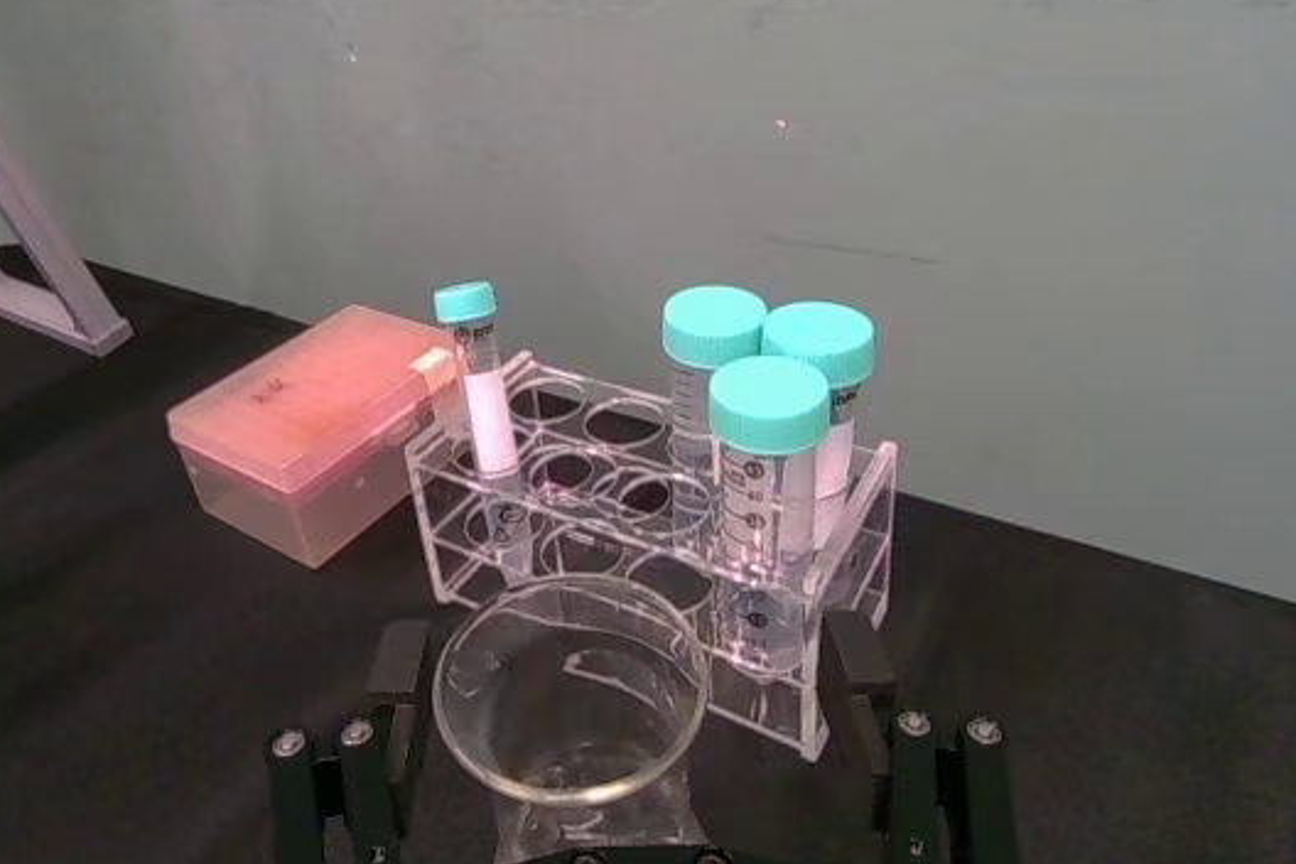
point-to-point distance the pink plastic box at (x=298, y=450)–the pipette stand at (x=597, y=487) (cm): 12
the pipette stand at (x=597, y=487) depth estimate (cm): 40
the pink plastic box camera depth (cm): 39
